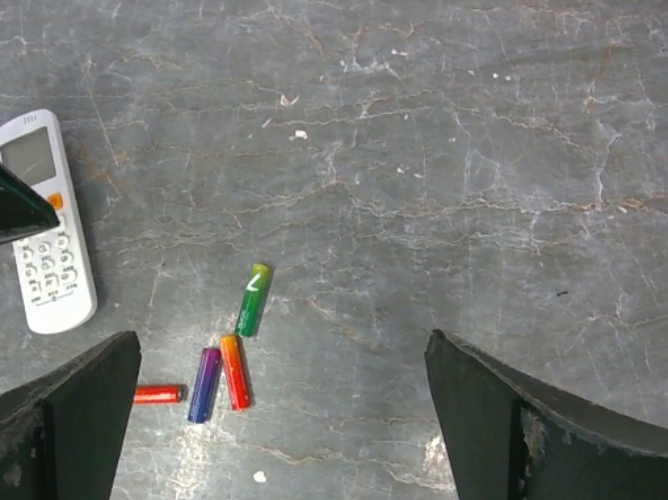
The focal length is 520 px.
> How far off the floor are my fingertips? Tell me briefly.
The tool tip's height over the floor is 5.8 in.
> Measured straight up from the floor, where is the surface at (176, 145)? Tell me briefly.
Relative to the floor, the height of the surface at (176, 145) is 0.0 in.
